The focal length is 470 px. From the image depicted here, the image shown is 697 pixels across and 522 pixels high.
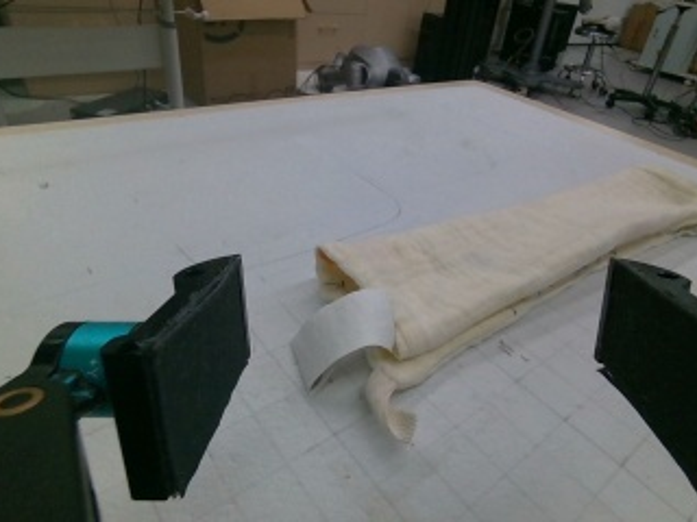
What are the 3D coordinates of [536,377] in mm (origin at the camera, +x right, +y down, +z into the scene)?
(82, 50, 199)

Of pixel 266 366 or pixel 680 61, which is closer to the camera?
pixel 266 366

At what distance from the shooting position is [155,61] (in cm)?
179.1

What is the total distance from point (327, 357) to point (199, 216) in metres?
0.146

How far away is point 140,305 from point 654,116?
375.6 centimetres

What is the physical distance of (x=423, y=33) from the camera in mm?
2978

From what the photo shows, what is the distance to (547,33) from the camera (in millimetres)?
3509

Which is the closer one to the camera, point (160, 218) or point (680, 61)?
point (160, 218)

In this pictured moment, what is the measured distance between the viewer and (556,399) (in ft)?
0.625

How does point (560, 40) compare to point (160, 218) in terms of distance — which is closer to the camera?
point (160, 218)

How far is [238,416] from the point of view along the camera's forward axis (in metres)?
0.173

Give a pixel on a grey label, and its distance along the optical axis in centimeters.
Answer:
[343, 333], 18.2 centimeters

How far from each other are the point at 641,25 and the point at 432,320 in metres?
4.869

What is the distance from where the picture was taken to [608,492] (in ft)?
0.519

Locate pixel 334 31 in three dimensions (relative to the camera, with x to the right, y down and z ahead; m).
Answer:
(-0.081, -1.389, 2.841)

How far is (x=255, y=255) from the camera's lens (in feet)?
0.842

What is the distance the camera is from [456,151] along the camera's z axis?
0.415 meters

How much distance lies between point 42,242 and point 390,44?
3.247m
